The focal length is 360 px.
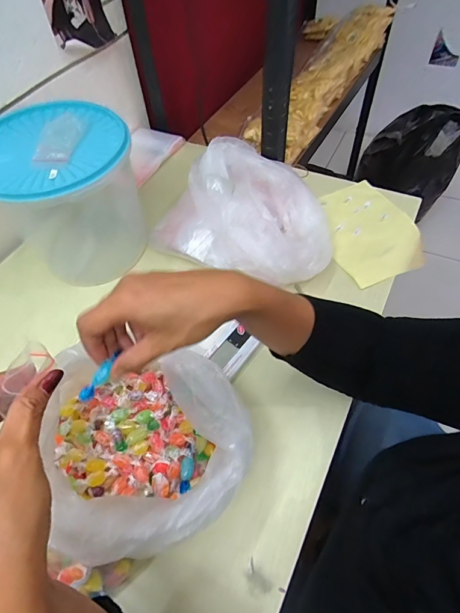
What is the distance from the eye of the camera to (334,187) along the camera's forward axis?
713mm

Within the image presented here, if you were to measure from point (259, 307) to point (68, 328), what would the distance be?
38.1 cm

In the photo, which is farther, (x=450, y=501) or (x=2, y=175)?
(x=2, y=175)

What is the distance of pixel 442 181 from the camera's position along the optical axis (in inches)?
58.50

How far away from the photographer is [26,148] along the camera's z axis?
471mm

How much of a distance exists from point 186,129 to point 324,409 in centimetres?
65.6

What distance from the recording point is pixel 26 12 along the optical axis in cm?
51.9

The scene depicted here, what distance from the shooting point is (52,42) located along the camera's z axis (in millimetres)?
561

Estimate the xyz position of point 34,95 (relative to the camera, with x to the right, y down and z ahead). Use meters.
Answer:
(-0.318, -0.342, 0.590)

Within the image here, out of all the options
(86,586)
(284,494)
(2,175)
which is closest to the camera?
(86,586)

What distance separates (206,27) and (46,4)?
244 mm

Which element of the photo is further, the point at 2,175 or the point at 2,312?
the point at 2,312

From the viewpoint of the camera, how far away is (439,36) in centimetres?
152.2

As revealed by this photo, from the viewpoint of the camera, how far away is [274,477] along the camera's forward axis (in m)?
0.403

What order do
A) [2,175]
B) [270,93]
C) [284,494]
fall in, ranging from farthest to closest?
[270,93] → [2,175] → [284,494]

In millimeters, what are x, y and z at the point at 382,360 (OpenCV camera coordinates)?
(161, 57, 387)

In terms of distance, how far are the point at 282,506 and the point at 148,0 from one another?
0.786 m

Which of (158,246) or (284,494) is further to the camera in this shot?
(158,246)

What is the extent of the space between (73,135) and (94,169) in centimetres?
7.3

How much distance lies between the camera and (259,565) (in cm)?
35.6

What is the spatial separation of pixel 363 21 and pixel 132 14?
0.826 metres

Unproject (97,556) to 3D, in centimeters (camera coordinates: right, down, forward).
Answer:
(-10.7, 20.2, 28.6)

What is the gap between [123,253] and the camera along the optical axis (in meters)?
0.594
